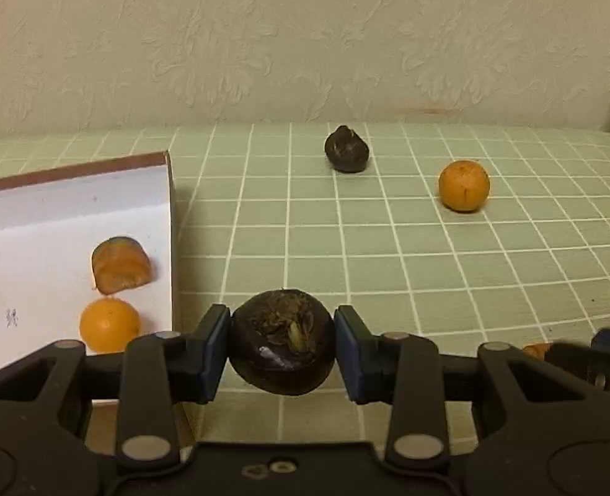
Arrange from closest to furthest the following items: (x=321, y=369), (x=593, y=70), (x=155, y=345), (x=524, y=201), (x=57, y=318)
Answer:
(x=155, y=345) → (x=321, y=369) → (x=57, y=318) → (x=524, y=201) → (x=593, y=70)

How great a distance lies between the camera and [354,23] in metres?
0.424

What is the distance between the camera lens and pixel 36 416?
0.208ft

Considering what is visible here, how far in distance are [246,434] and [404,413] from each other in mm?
147

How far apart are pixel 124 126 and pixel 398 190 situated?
1.040ft

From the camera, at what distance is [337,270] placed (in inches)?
11.55

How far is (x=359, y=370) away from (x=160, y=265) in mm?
212

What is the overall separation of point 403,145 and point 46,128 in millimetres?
408

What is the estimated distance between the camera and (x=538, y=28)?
41.9cm

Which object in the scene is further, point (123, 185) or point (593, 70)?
point (593, 70)

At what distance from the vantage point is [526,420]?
0.218 feet

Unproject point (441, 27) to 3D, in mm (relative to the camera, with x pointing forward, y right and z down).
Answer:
(425, 144, -225)

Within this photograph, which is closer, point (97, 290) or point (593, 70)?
point (97, 290)

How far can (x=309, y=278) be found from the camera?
0.286 metres

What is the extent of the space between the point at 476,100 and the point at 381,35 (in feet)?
0.436

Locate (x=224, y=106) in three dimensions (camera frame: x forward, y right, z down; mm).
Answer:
(475, -86, -151)

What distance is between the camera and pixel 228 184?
1.220ft

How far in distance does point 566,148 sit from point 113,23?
0.499m

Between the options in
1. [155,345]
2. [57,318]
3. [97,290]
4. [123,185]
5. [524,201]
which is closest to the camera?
[155,345]

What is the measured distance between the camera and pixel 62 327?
24.4 centimetres

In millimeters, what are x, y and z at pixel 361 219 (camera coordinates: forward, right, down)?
(336, 41, -21)

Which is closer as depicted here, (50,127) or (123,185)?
(123,185)

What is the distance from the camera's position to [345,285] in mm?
281
